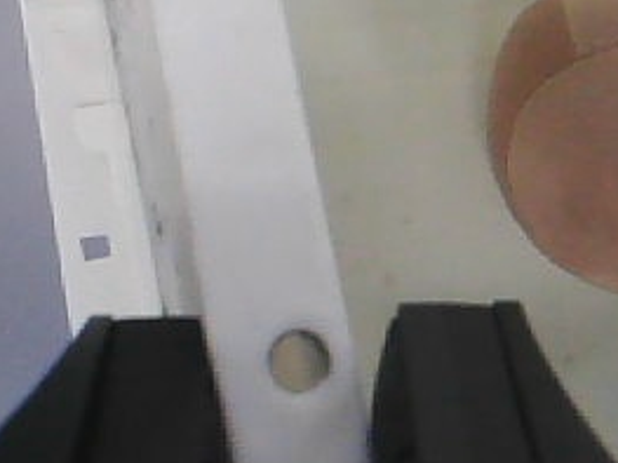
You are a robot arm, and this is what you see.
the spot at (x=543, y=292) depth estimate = 35.0 centimeters
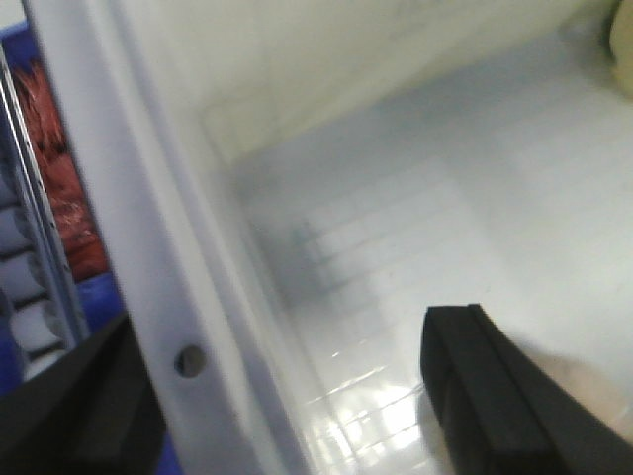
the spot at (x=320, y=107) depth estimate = 32.0 centimeters
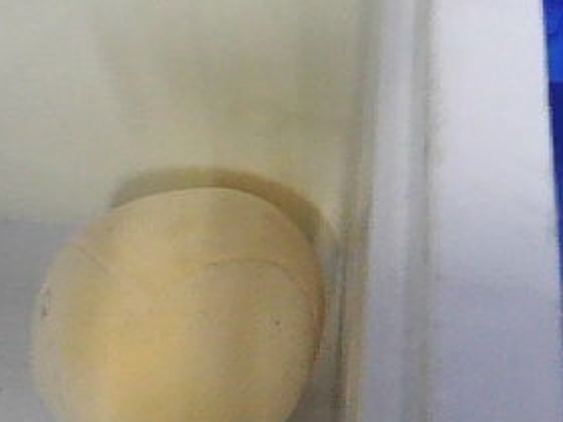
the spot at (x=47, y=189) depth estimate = 33.9 centimeters
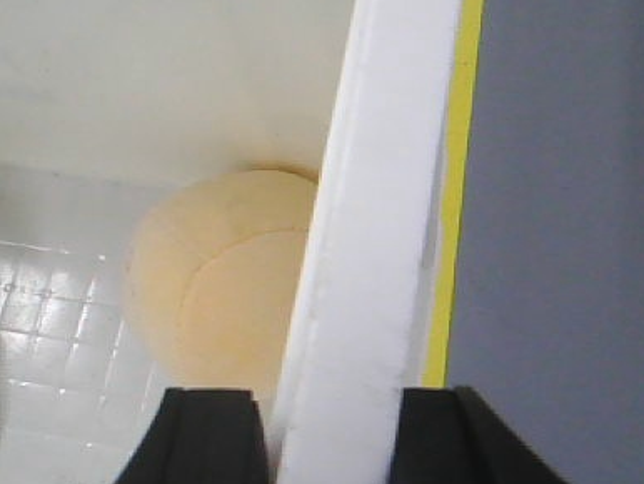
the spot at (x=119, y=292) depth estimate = 36.0 centimeters
